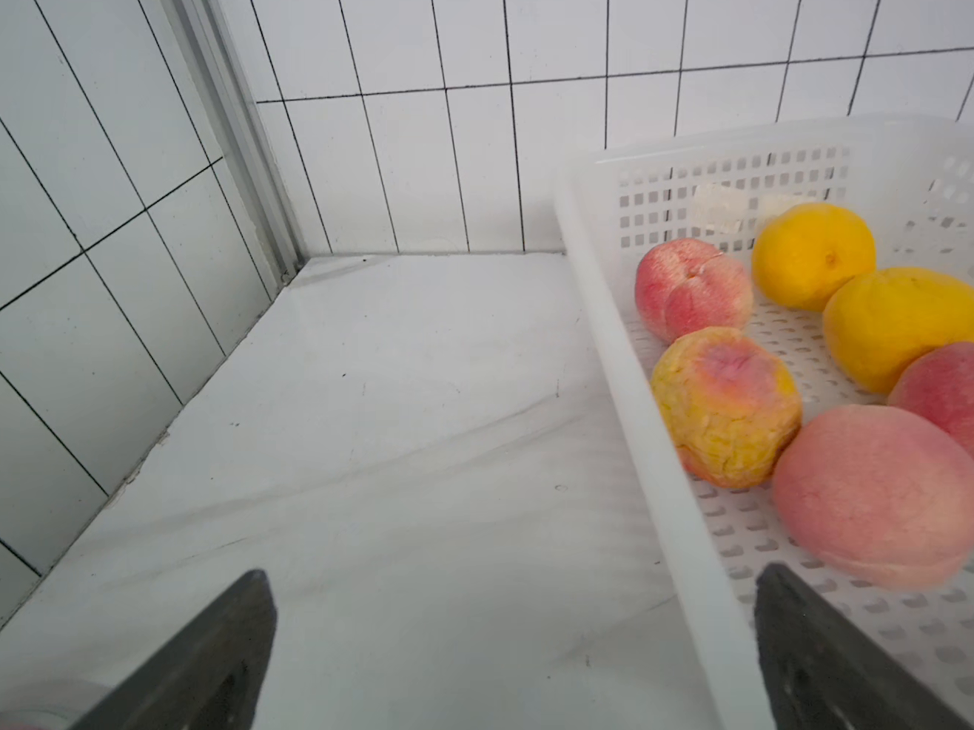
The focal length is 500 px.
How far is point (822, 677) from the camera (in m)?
0.073
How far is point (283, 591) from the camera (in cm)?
23.2
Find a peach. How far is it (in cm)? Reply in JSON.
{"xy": [881, 495], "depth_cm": 17.7}
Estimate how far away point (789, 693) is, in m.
0.082
